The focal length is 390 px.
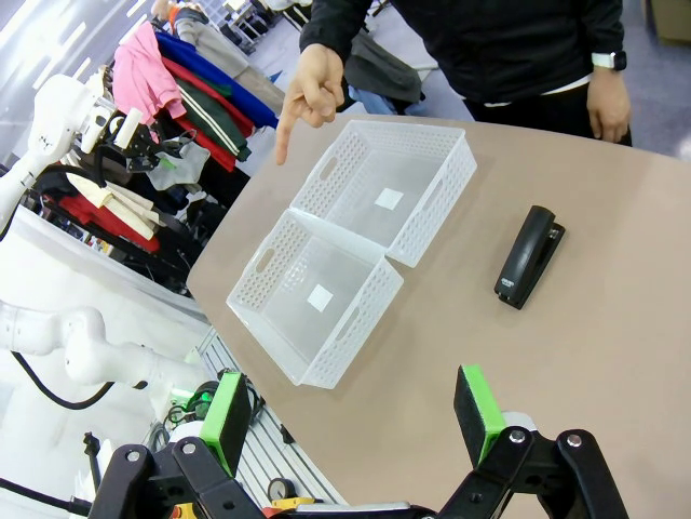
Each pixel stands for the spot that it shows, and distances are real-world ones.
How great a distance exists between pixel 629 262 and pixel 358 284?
1.309ft

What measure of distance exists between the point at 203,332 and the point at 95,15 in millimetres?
4101

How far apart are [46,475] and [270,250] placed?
6.799 feet

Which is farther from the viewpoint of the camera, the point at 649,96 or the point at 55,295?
the point at 55,295

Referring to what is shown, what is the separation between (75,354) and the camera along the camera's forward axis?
2.526 feet

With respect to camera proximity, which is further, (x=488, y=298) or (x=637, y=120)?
(x=637, y=120)

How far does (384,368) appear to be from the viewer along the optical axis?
20.39 inches

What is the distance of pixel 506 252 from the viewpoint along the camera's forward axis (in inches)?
18.87

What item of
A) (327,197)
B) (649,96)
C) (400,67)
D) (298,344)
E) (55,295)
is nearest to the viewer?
(298,344)

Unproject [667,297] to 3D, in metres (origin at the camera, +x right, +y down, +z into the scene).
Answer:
(0.345, 0.033, 0.318)

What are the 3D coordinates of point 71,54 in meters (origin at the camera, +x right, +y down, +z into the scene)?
(-3.248, -2.510, 3.336)

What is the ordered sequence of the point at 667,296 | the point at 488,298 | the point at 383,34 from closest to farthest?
the point at 667,296
the point at 488,298
the point at 383,34

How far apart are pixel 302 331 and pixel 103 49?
16.271ft

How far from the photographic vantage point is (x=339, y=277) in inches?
25.88

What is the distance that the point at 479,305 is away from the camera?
0.472 m

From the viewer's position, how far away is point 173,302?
2.345 metres

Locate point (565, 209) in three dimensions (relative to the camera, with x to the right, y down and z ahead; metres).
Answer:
(0.283, -0.074, 0.448)

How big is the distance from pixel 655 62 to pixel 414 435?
83.15 inches

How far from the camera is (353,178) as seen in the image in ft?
2.501

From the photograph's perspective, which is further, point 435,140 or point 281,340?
point 281,340

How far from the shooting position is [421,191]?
627 millimetres

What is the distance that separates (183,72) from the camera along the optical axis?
5.403 ft

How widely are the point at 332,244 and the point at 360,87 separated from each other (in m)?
1.624
